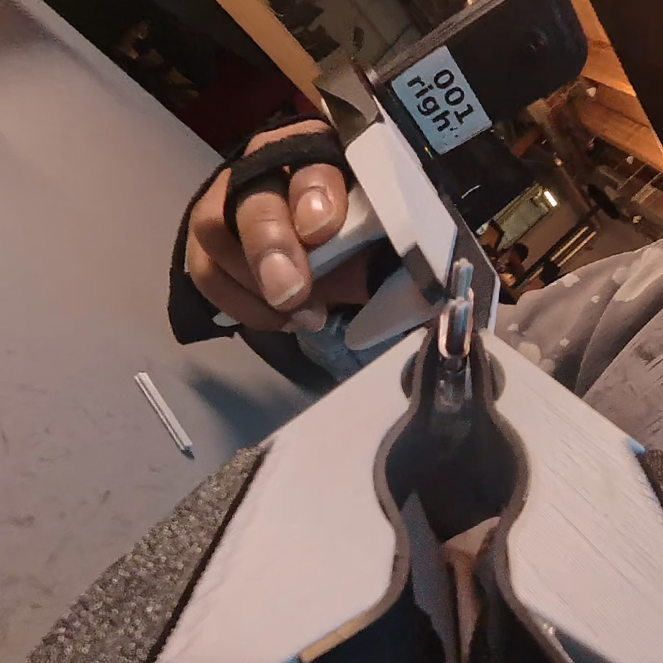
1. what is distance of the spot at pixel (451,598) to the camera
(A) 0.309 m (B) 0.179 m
(A) 0.309 m
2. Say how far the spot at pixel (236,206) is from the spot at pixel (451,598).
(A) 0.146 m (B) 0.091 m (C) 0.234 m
(C) 0.234 m
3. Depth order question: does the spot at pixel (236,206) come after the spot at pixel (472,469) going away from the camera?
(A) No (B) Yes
(A) No
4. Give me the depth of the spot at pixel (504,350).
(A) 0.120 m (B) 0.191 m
(A) 0.120 m
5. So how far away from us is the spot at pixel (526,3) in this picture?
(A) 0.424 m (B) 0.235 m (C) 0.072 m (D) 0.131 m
(B) 0.235 m
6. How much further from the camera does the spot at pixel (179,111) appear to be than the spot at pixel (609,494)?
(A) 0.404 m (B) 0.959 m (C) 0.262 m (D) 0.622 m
(D) 0.622 m
